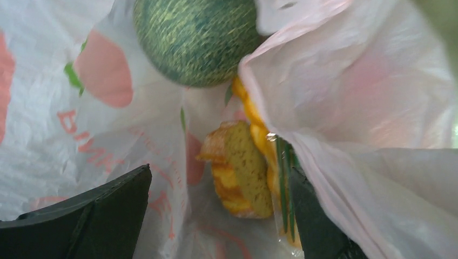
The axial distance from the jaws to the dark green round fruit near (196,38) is 10.2 cm.
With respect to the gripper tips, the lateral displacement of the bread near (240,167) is 1.6 cm right.
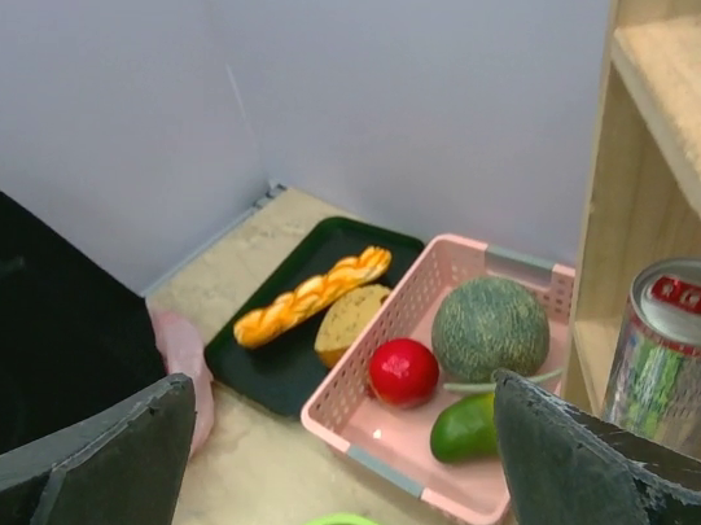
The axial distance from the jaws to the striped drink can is 6.0 cm.
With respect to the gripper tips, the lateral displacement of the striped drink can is 14.1 cm right.
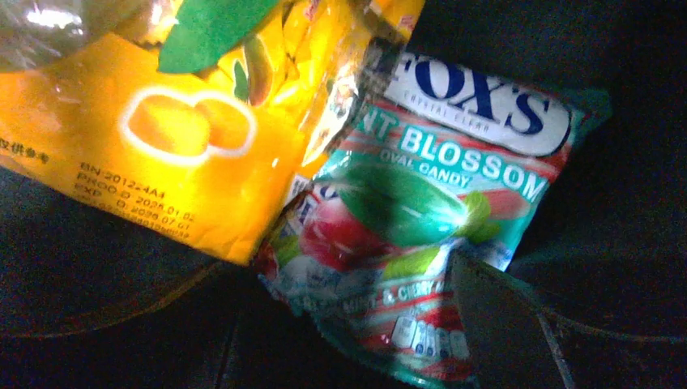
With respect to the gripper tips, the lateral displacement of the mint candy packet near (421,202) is 2.8 cm right.
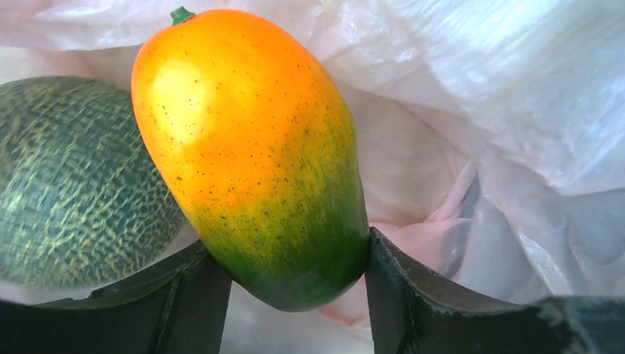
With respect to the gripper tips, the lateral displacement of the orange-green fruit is 0.9 cm left.
